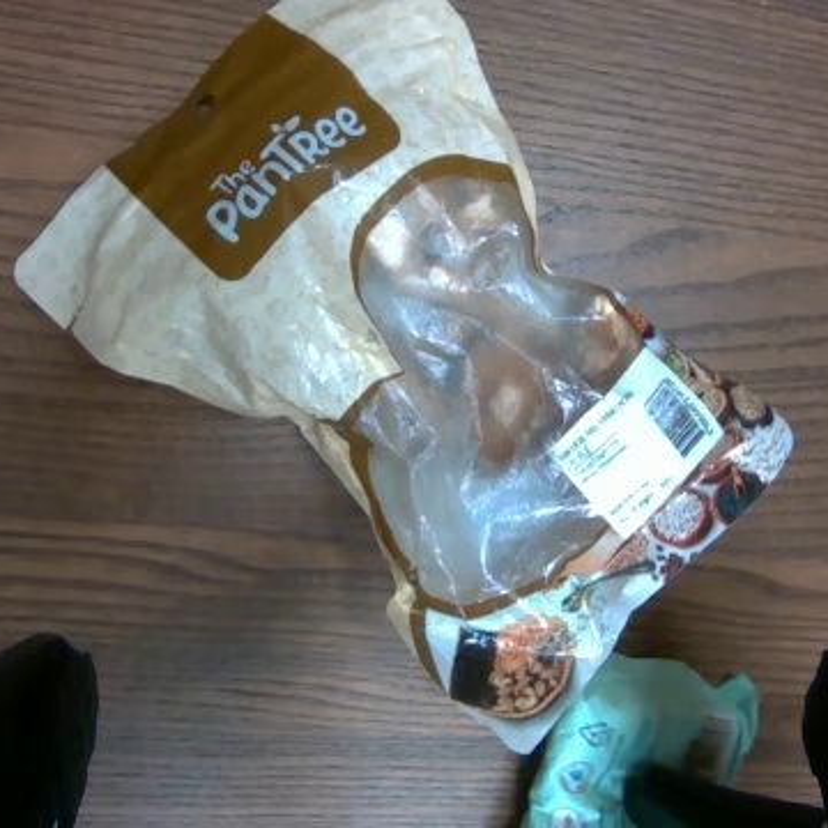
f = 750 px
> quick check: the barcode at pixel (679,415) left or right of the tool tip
right
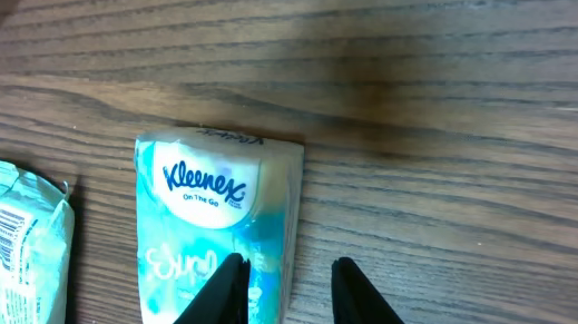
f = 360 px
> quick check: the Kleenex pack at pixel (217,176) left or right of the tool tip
left
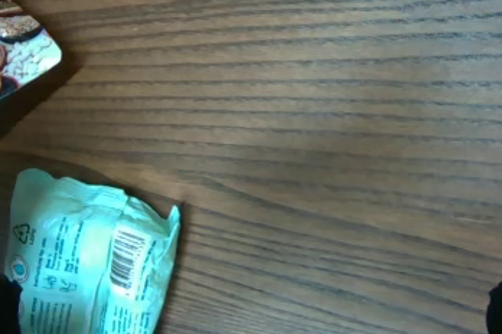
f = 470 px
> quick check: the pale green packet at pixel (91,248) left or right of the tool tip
left
